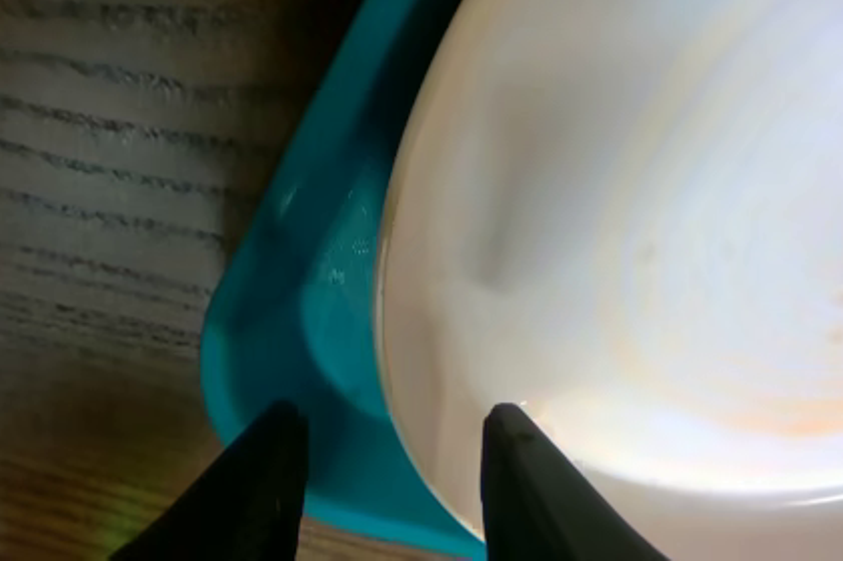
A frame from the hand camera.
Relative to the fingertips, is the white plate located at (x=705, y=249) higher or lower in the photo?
Higher.
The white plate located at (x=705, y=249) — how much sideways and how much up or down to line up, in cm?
Right by 4.8 centimetres / up by 2.2 centimetres.
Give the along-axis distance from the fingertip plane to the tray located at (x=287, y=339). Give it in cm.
1.1 centimetres.
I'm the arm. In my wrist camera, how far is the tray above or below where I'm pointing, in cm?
Up by 0.9 centimetres.
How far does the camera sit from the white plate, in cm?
9.9 centimetres.
